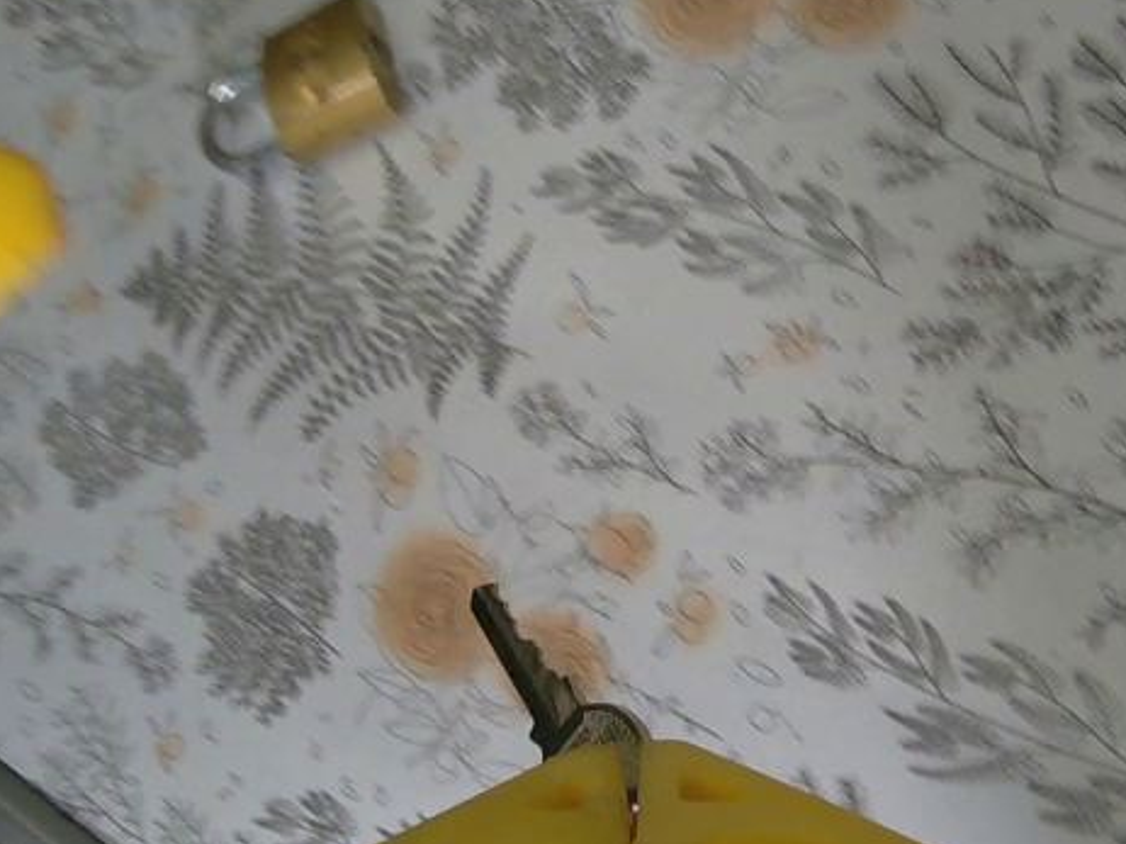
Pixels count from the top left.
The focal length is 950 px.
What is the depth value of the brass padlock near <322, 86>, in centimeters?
~29.7 cm
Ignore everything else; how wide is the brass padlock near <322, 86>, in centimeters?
~4.2 cm
